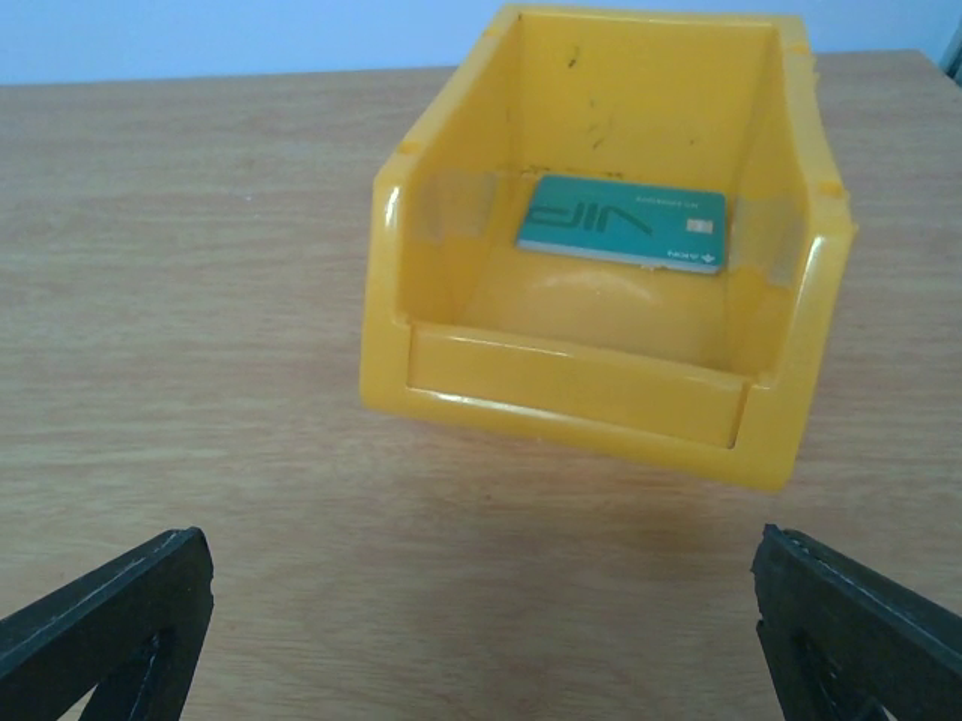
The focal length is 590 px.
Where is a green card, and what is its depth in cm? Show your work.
Position in the image: (624, 226)
Endpoints: (528, 212), (726, 235)
Size in the image = sqrt((726 - 528)^2 + (235 - 212)^2) = 199 px
Physical size: about 8.6 cm
Distance from the camera = focal length * physical size / size in the image = 590 * 8.6 / 199 = 25.5 cm
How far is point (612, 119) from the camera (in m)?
0.263
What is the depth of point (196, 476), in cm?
19.1
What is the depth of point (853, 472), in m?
0.180
